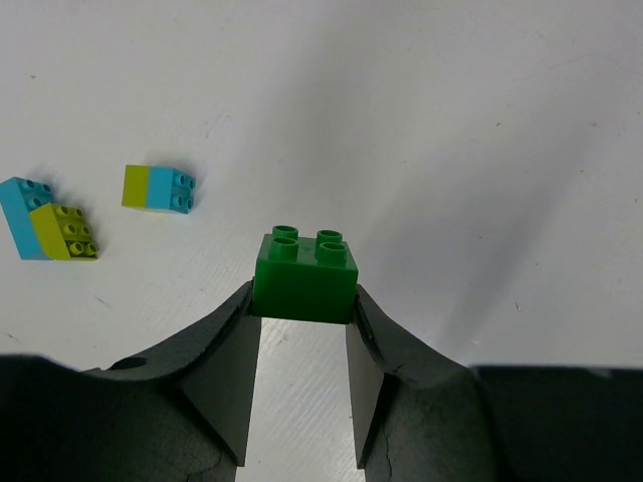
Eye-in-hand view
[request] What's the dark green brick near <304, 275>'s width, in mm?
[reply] 31 millimeters wide.
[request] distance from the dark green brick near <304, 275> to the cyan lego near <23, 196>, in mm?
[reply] The distance is about 293 millimeters.
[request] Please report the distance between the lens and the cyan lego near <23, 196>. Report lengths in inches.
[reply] Maybe 11.9 inches.
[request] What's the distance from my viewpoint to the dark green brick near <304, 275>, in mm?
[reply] The camera is 121 millimeters from the dark green brick near <304, 275>.
